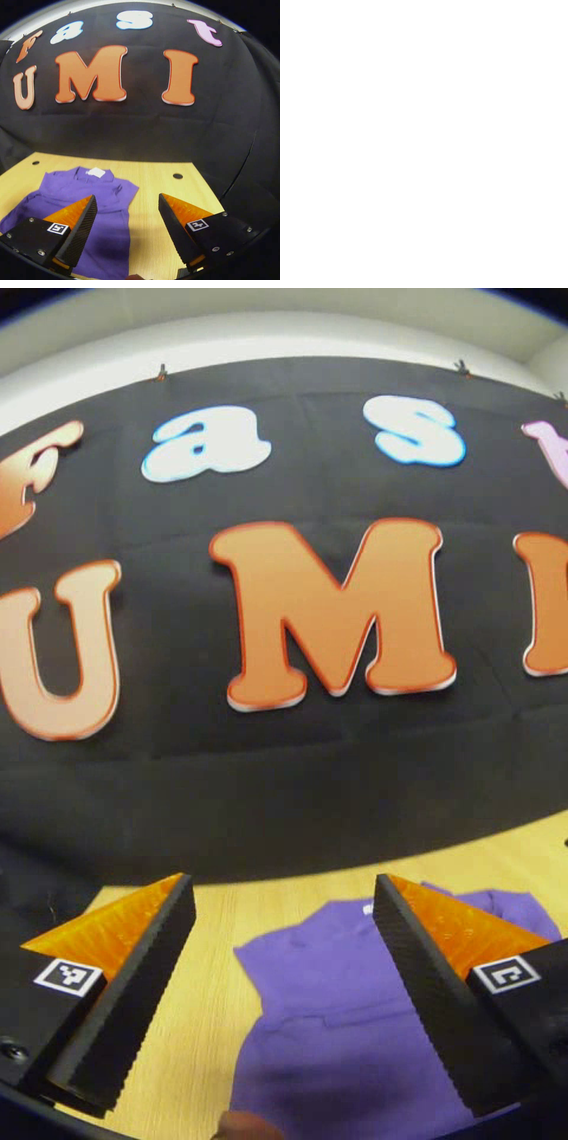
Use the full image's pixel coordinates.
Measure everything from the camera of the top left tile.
What is the depth value of the wooden bench at (157, 186)? Answer: 515 mm.
Tell me if point (124, 231) is nearer to the camera than 100 mm. Answer: No.
What's the camera depth reading for point (185, 226)? Answer: 69 mm.
Does the camera see point (195, 217) from a shorter distance than point (120, 104)? Answer: Yes.
For the log: distance between the wooden bench at (157, 186) and point (195, 217)? Answer: 463 mm.
What's the 3D distance point (162, 109) to point (218, 103)? Answer: 317 mm.
Say whether point (162, 109) is located less than 300 mm from the camera that shot this. Answer: No.
